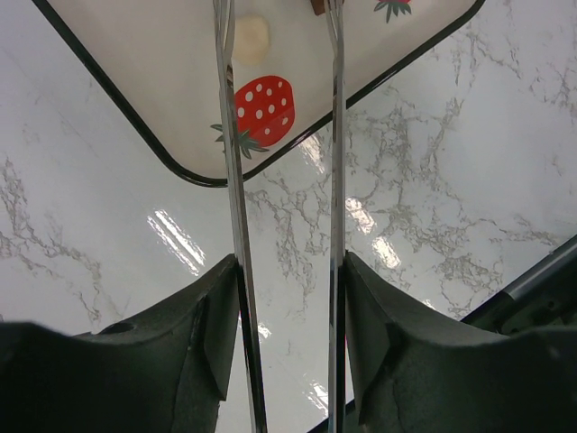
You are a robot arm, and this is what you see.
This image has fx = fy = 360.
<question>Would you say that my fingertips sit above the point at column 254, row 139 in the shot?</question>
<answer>No.</answer>
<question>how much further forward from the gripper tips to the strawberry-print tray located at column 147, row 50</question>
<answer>About 151 millimetres.</answer>
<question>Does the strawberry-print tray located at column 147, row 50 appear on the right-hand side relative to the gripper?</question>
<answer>No.</answer>
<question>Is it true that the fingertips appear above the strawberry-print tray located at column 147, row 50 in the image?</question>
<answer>No.</answer>
